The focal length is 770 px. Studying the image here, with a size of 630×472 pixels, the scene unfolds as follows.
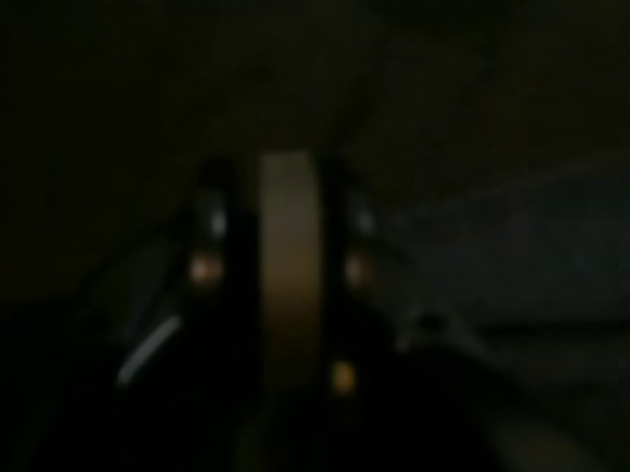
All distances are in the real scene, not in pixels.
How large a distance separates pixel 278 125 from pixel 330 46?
0.03 meters

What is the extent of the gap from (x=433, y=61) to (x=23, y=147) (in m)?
0.12

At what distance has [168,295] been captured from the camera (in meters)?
0.09

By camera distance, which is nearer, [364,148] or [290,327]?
[290,327]

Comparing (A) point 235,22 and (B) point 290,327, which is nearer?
(B) point 290,327

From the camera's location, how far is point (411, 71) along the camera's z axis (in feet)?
0.76

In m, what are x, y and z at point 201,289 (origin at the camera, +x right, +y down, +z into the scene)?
(-0.014, 0.006, 0.090)

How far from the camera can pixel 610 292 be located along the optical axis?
0.23 meters

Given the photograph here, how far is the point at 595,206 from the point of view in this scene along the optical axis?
0.23 m

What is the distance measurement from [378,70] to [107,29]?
0.268 feet

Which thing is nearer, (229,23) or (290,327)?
(290,327)

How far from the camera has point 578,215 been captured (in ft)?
0.77

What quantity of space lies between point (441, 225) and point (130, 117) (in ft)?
0.32

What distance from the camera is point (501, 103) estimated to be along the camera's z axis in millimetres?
235

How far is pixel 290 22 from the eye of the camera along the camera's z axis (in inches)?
9.11

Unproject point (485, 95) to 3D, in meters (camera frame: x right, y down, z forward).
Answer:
(0.050, -0.042, 0.234)

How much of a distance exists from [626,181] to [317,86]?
96 millimetres

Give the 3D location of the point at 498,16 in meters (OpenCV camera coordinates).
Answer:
(0.054, -0.066, 0.237)

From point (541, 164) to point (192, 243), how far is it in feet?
0.54

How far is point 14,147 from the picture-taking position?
0.730 feet

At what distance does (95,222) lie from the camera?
0.727 ft
